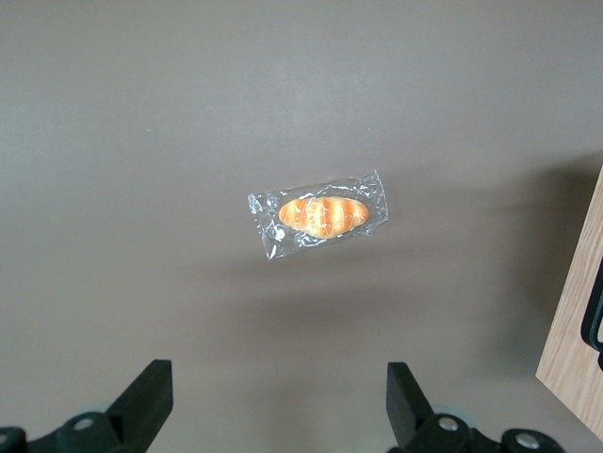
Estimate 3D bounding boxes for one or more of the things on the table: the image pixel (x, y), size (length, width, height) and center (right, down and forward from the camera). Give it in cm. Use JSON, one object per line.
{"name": "plastic wrapped bread", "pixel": [290, 222], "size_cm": [19.9, 10.0, 2.6], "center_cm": [2.9, -1.6, 54.9]}

